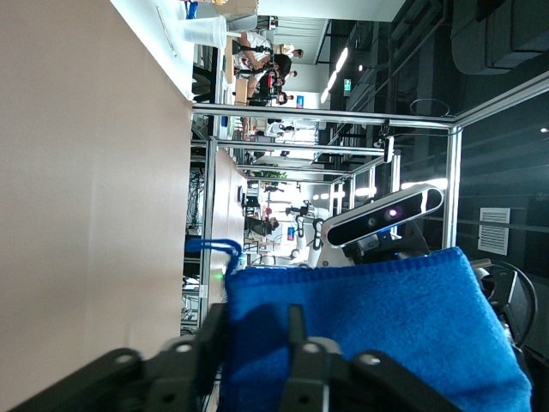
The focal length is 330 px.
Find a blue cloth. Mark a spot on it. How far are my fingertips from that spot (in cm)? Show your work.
Where the fingertips would meet: pixel (256, 335), depth ≈ 16.4 cm
Blue cloth: pixel (420, 309), depth ≈ 15.5 cm
Ahead = object depth − fingertip depth = 15.5 − 16.4 = -0.9 cm
Right of the fingertips ≈ 7.8 cm
Down from the fingertips ≈ -1.5 cm
Total distance = √(ahead² + right² + down²) = √((-0.9)² + 7.8² + (-1.5)²) = 8.0 cm
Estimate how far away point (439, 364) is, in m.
0.14
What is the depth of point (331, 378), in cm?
10.5
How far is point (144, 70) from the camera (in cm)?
89.7
